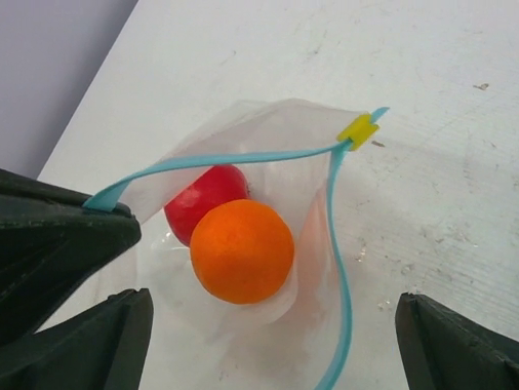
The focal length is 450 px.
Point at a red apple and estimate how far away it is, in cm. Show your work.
Location: (220, 187)
Endpoints: (171, 228), (242, 173)
Apparent size = √((242 - 171)² + (228 - 173)²) = 90 px
Actual size ≈ 7.2 cm
Depth = focal length × actual size / apparent size = 450 × 7.2 / 90 = 36.0 cm
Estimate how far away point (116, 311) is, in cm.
12.0
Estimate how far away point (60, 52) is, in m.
0.54
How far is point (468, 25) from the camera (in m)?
0.37
